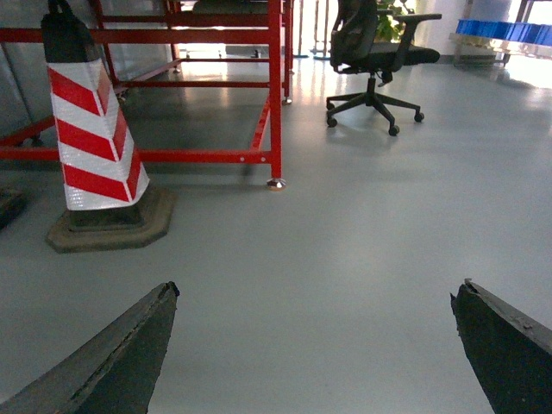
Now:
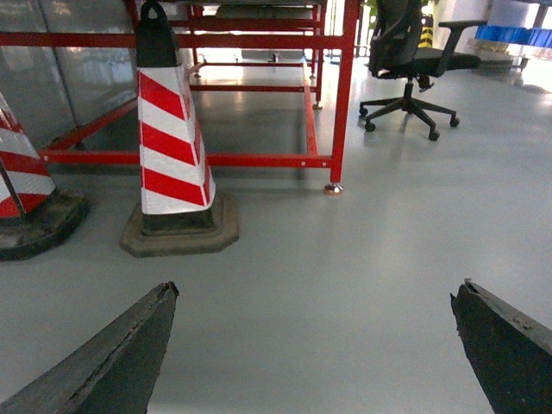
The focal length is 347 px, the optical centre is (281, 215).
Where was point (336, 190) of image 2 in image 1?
[279, 185]
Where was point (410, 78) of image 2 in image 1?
[372, 73]
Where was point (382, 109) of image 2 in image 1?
[344, 105]
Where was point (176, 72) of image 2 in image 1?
[88, 68]
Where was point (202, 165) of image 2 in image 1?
[125, 161]
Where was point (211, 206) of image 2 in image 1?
[138, 202]
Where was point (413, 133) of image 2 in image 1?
[375, 128]
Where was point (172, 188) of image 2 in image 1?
[94, 184]
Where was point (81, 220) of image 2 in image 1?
[15, 216]
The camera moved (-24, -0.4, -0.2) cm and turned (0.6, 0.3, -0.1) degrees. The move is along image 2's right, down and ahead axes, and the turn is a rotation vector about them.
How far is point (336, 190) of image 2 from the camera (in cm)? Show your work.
In image 1: (279, 185)
Lens distortion: small
With the camera's turn undone = (279, 185) rotated by (-0.6, -0.3, 0.1) degrees = (277, 189)
Disparity in x = 277 - 336 = -59 px
Pixels from centre = 277 - 281 = -4 px
Depth = (focal length * move right - pixels from centre * move ahead) / disparity = (347 * (-24) - (-4) * (-0.2)) / (-59) = (-8328 - 0.8) / (-59) = -8328.8 / (-59) = 141.2 cm
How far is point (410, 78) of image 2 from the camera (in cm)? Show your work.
In image 1: (372, 73)
Lens distortion: small
With the camera's turn undone = (372, 73) rotated by (-0.6, -0.3, 0.1) degrees = (370, 78)
Disparity in x = 370 - 410 = -40 px
Pixels from centre = 370 - 281 = 89 px
Depth = (focal length * move right - pixels from centre * move ahead) / disparity = (347 * (-24) - 89 * (-0.2)) / (-40) = (-8328 - (-17.8)) / (-40) = -8310.2 / (-40) = 207.8 cm
